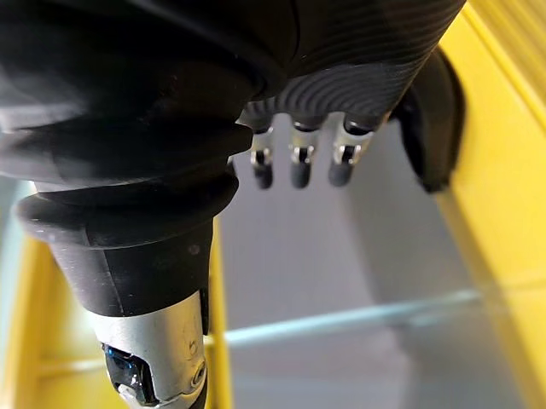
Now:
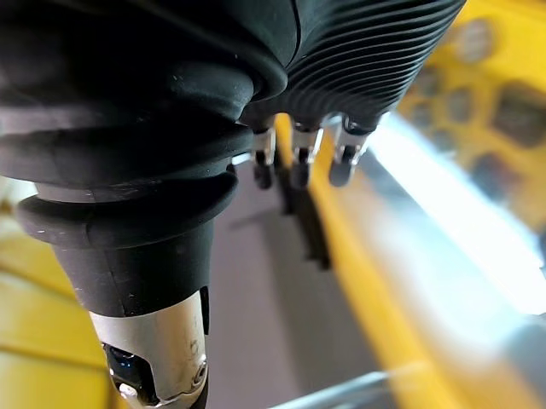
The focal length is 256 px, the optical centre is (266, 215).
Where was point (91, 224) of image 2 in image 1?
on the gripper
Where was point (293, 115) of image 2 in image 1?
on the gripper
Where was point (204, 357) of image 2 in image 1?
on the gripper
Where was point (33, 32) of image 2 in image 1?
on the gripper
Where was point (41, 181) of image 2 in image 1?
on the gripper
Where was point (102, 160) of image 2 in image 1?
on the gripper
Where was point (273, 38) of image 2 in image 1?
on the gripper
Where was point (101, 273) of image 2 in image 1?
on the gripper
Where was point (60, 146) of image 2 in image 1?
on the gripper
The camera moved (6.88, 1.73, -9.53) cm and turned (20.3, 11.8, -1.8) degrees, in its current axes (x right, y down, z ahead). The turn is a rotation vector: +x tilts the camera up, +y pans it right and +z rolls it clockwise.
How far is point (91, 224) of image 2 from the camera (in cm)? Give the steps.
Match in image 1: it moves with the camera, so can't triangulate
Depth by eye ≈ 5.5 cm
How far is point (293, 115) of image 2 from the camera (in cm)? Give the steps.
Match in image 1: it moves with the camera, so can't triangulate
Depth by eye ≈ 12.2 cm
